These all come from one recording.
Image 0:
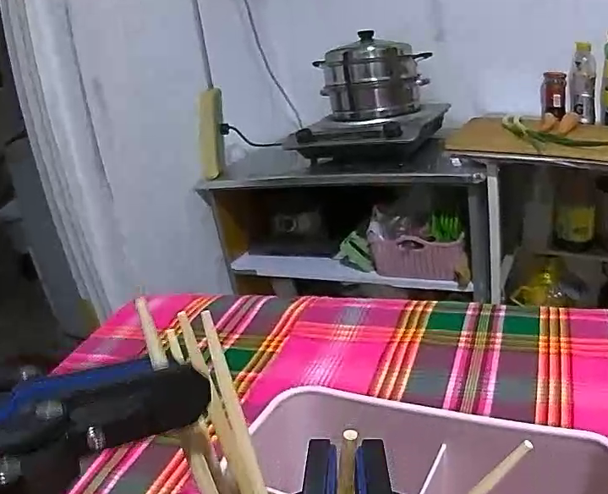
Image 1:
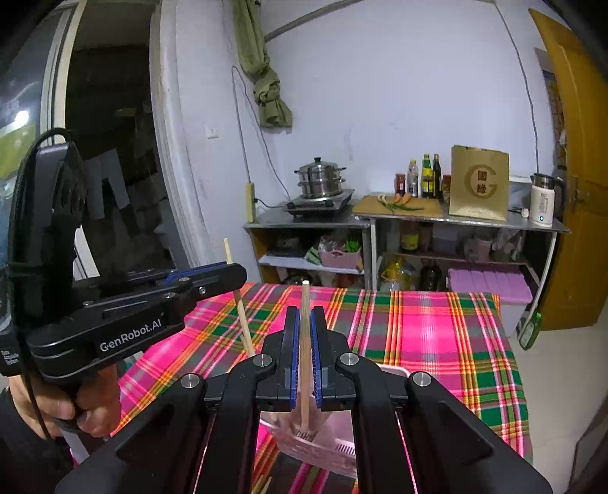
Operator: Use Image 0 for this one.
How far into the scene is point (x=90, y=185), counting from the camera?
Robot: 113.1 centimeters
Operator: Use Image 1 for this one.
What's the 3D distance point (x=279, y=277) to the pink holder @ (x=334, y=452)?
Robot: 151.9 centimeters
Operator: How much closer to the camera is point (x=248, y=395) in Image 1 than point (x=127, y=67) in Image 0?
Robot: 107.5 centimeters
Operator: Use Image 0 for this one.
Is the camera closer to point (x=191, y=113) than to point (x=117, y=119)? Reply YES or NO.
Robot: NO
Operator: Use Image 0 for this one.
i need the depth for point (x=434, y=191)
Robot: 116.5 centimeters
